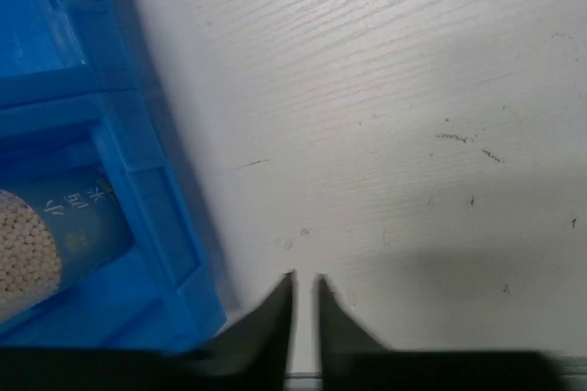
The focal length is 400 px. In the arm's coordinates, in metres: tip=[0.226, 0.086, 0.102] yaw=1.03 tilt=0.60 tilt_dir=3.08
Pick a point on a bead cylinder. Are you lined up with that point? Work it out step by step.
Bead cylinder: at (51, 241)
Going straight down, the gripper lands at: (359, 211)
Offset right in the image ≈ -0.126 m
Offset up in the image ≈ 0.001 m
Image right, in the arm's axes = (cos(yaw), sin(yaw)) = (cos(1.03), sin(1.03)) = (0.515, 0.857)
Image up, in the arm's axes = (-sin(yaw), cos(yaw)) = (-0.857, 0.515)
Move = offset right × image right + offset up × image up = -0.126 × (0.515, 0.857) + 0.001 × (-0.857, 0.515) = (-0.066, -0.107) m
New position = tip + move = (0.226, 0.086) + (-0.066, -0.107) = (0.160, -0.021) m
Length of the move = √((-0.066)² + (-0.107)²) = 0.126 m
Lined up (within 0.02 m)? 0.126 ≥ 0.02, so no
